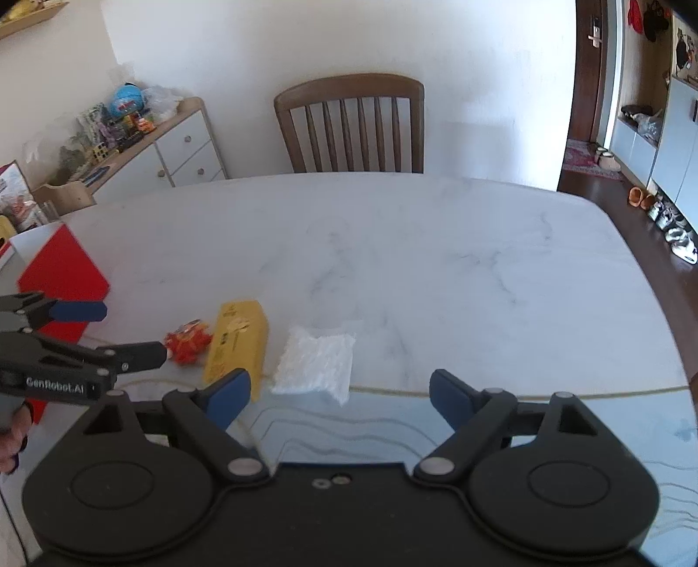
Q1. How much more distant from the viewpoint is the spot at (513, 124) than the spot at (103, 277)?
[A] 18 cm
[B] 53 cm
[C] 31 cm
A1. B

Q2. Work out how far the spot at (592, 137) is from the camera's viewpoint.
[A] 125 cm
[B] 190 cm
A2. B

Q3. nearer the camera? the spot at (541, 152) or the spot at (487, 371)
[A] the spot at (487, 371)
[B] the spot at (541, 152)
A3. A

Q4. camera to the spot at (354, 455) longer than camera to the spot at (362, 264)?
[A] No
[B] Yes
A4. A

